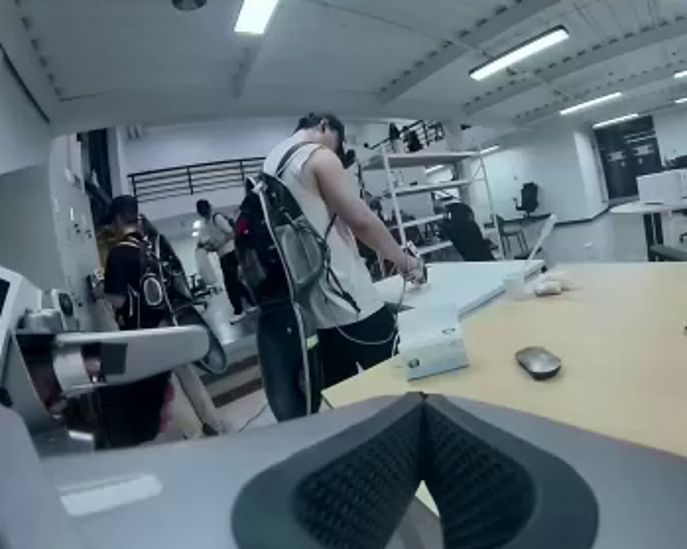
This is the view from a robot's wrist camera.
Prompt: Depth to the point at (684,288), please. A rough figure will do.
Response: 0.4 meters.

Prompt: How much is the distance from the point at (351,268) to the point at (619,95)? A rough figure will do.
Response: About 5.7 meters.

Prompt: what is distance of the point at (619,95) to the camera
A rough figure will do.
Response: It's 3.0 meters away.

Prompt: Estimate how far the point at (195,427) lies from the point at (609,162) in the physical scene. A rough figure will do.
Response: That's roughly 6.5 meters.

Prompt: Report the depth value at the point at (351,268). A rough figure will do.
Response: I'd estimate 1.1 meters.

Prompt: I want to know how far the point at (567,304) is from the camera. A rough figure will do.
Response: The camera is 0.6 meters from the point at (567,304).

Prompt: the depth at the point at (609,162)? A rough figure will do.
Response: 3.6 meters.

